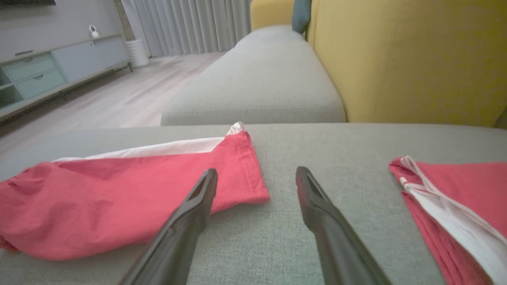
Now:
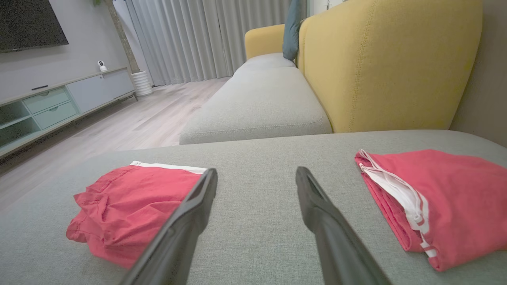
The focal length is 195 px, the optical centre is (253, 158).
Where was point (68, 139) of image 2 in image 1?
[55, 111]
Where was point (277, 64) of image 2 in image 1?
[284, 37]
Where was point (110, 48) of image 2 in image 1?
[102, 12]
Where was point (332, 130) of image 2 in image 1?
[347, 118]
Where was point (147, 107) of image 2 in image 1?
[142, 79]
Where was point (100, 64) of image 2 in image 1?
[92, 29]
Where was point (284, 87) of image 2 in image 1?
[290, 62]
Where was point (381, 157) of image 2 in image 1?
[433, 169]
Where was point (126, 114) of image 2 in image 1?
[118, 86]
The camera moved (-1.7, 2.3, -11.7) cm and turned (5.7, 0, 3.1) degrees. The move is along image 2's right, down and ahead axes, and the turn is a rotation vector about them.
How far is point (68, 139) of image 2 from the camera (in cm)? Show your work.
In image 1: (55, 111)
Lens distortion: too large to triangulate
Depth by eye ≈ 192.2 cm
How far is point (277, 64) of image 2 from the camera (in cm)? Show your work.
In image 1: (284, 37)
Lens distortion: small
With the camera's turn undone = (284, 37) rotated by (-5.7, 0, -3.1) degrees = (277, 61)
Shift in y = 61 - 64 = -3 px, too small to triangulate
Depth by eye ≈ 166.6 cm
